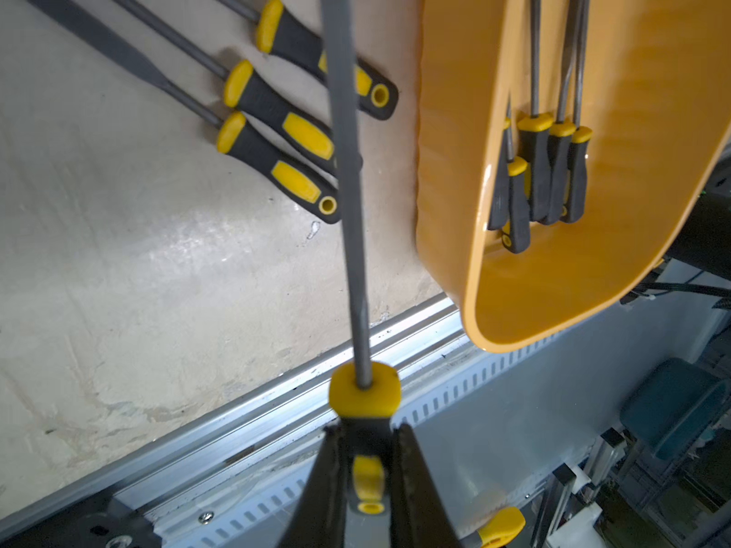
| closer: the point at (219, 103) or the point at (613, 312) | The point at (219, 103) |
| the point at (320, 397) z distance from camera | 21.9 centimeters |
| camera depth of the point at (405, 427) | 9.1 centimeters |
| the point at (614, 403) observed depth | 48.7 centimeters |
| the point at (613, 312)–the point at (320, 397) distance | 33.2 centimeters |
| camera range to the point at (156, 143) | 11.8 centimeters |
